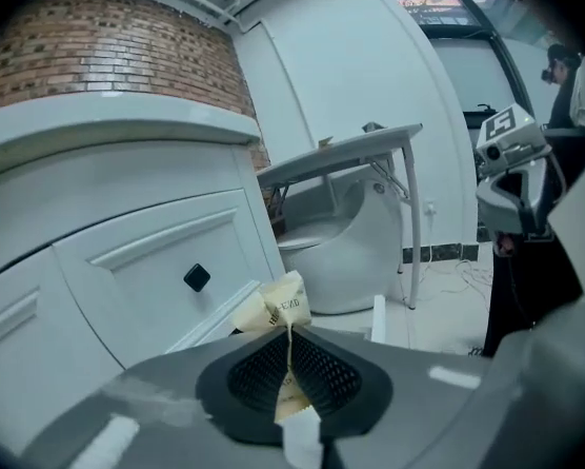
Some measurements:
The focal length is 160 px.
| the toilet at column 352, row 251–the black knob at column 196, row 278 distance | 565mm |
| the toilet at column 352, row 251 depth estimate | 611mm |
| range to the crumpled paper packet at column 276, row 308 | 112mm |
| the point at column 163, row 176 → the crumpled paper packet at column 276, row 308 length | 219mm |
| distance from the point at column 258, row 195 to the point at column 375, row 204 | 483mm |
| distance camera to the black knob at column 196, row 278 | 180mm |
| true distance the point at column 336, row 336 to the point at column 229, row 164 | 305mm |
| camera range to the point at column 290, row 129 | 1132mm |
